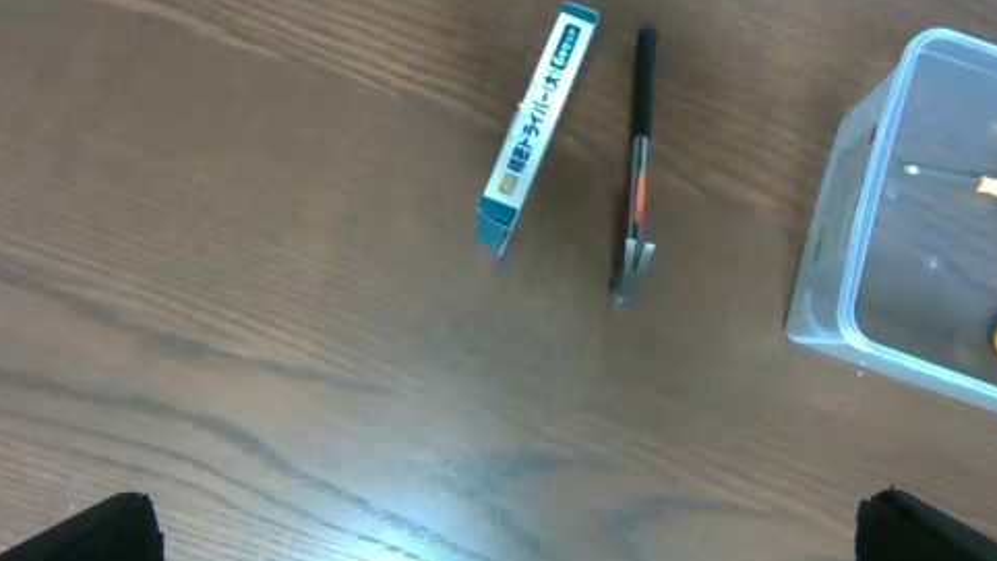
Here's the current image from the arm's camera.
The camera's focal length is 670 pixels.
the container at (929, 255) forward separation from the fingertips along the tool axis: 34 cm
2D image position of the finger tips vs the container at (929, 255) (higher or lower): lower
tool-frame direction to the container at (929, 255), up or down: down
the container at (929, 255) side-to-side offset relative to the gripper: 27 cm to the right
